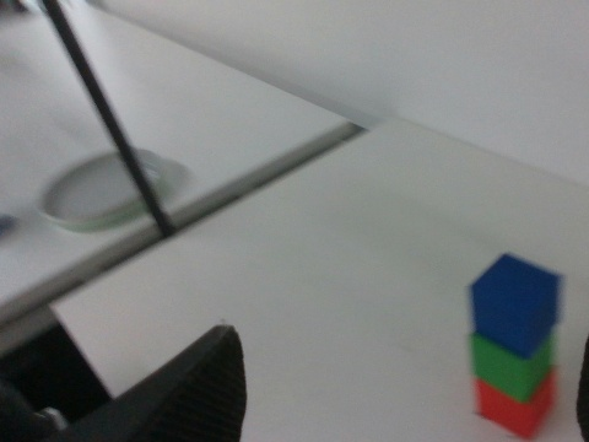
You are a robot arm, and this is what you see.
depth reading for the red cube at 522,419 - 46 cm
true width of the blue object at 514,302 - 7 cm
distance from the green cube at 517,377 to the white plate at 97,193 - 69 cm
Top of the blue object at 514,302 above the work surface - 15 cm
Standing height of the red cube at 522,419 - 5 cm
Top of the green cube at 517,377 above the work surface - 10 cm
